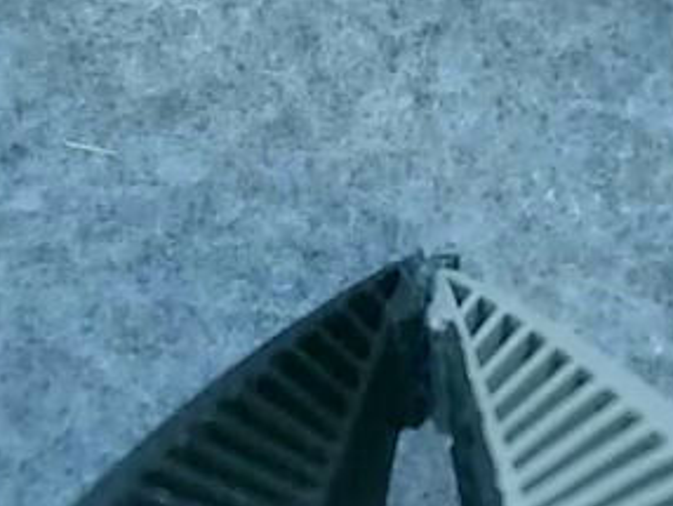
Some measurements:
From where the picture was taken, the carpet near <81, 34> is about 14.5 cm away.
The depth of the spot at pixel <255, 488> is 9.6 cm.
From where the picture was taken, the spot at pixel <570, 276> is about 13.0 cm away.
